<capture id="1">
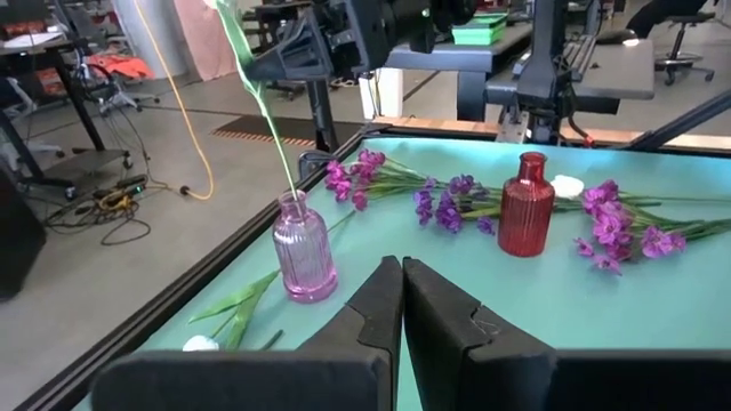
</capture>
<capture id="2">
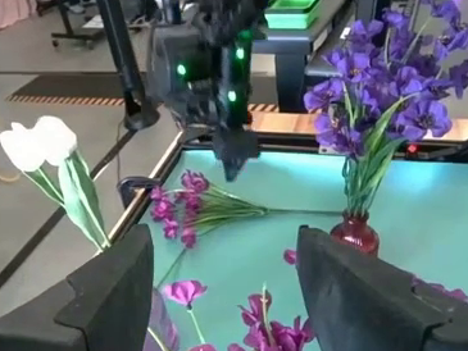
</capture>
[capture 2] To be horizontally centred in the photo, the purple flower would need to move left.
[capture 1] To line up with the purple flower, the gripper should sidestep right.
